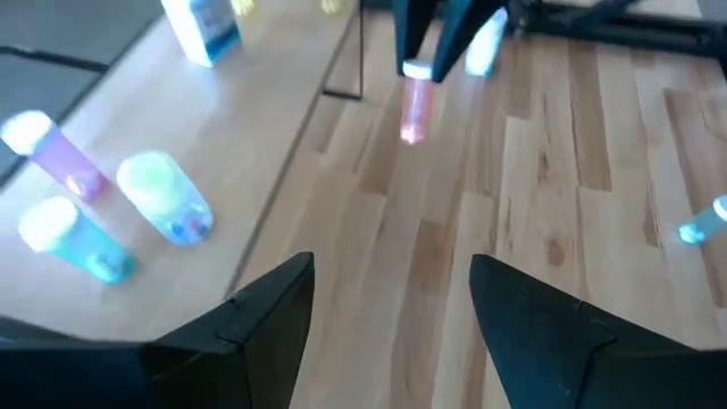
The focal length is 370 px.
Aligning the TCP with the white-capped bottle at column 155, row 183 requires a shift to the left.
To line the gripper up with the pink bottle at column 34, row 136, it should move 20.8 centimetres to the left and 2.1 centimetres up.
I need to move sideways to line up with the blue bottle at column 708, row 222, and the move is 34.5 centimetres to the right.
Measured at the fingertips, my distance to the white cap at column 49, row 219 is 19.0 centimetres.
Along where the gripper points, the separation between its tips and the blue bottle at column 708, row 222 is 25.6 centimetres.
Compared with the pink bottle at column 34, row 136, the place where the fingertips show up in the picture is lower.
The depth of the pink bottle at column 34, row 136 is 21.7 centimetres.
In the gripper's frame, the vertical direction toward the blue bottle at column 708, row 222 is down.
